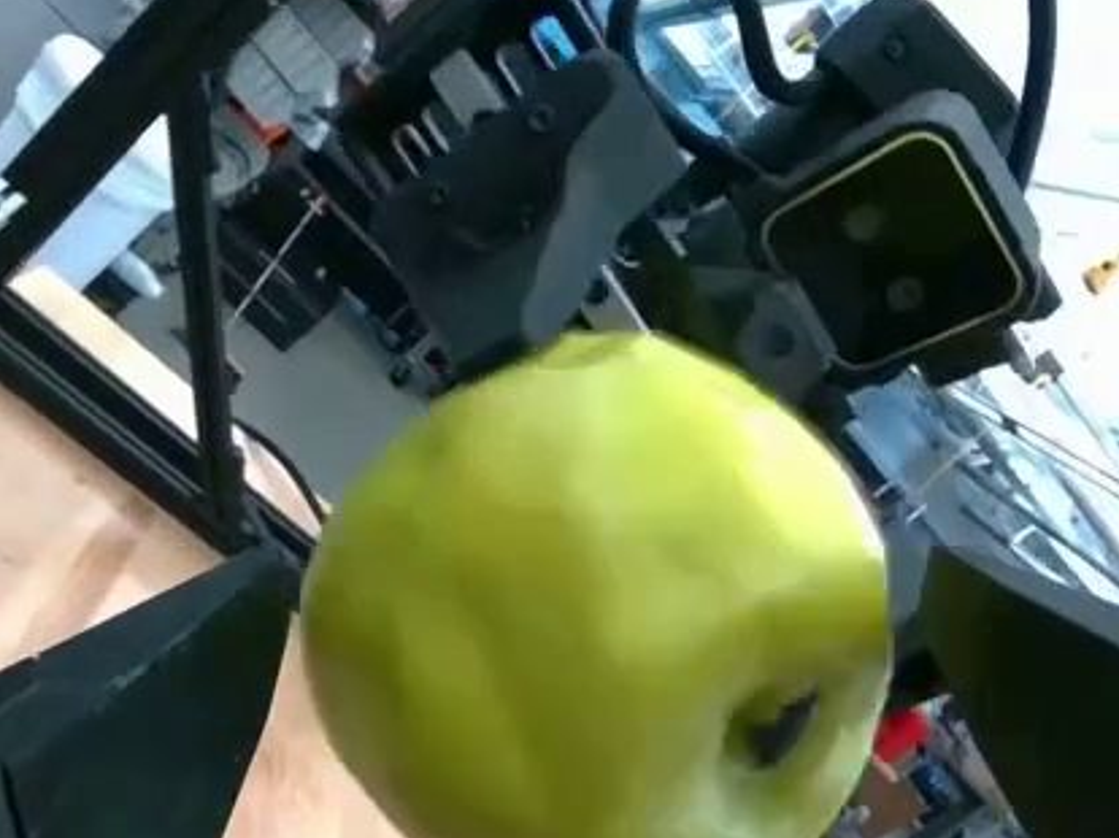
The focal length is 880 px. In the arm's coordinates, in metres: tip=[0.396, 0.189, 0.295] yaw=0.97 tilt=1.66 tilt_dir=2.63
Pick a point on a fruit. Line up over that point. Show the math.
Fruit: pixel (598, 574)
Where the gripper would land: (603, 582)
Offset right in the image ≈ -0.008 m
Offset up in the image ≈ -0.020 m
Image right, in the arm's axes = (cos(yaw), sin(yaw)) = (cos(0.97), sin(0.97)) = (0.565, 0.825)
Image up, in the arm's axes = (-sin(yaw), cos(yaw)) = (-0.825, 0.565)
Move = offset right × image right + offset up × image up = -0.008 × (0.565, 0.825) + (-0.020) × (-0.825, 0.565) = (0.012, -0.018) m
Target = tip + move = (0.396, 0.189) + (0.012, -0.018) = (0.408, 0.171) m
Distance to move = √(0.012² + (-0.018)²) = 0.022 m
Lined up already (within 0.02 m)? 0.022 ≥ 0.02, so no
